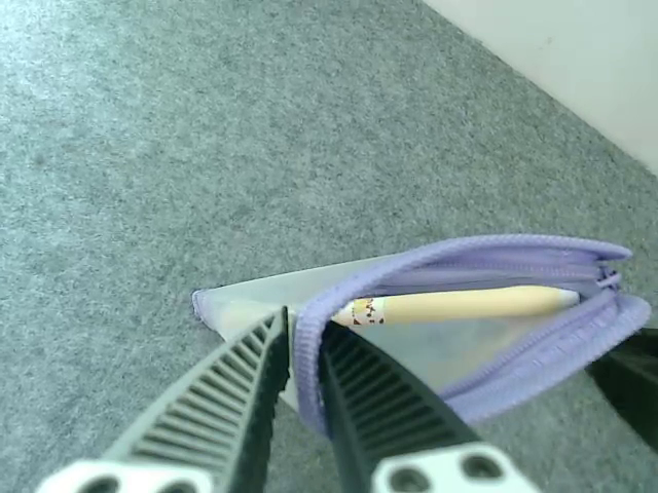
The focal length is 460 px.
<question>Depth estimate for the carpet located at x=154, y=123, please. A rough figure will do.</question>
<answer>32 cm</answer>
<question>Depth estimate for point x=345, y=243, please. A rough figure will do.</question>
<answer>34 cm</answer>
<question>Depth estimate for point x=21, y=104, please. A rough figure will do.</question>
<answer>29 cm</answer>
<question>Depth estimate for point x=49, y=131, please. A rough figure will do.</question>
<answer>29 cm</answer>
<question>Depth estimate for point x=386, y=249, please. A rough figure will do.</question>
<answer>35 cm</answer>
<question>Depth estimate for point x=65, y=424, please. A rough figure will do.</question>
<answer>25 cm</answer>
